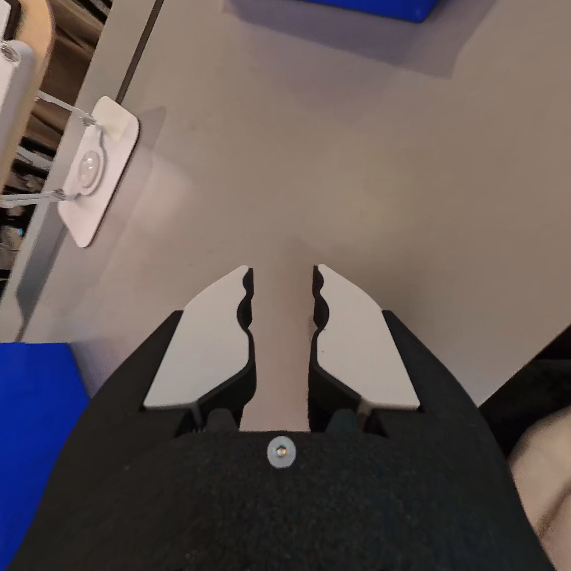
How far off is the surface at <223, 117> from whoever took this picture? Round it.
Answer:
27 centimetres.
closest to cam between the surface at <538, 276> and the surface at <23, 225>?
Answer:
The surface at <538, 276>.
Say which is more distant from the camera: the surface at <566, 511> or the surface at <536, 99>.
Answer:
The surface at <566, 511>.
Which is closer to where the photo was taken from, the surface at <126, 4> or the surface at <562, 212>?
Answer:
The surface at <562, 212>.
I want to know how far the surface at <223, 117> is from the surface at <562, 212>. Round it.
Answer:
30 centimetres.
